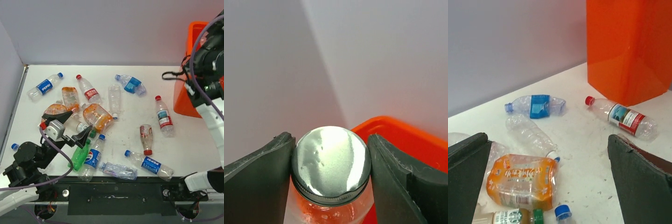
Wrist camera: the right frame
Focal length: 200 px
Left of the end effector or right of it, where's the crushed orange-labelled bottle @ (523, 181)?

Left

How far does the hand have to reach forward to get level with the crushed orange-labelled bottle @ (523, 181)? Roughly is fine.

0.07 m

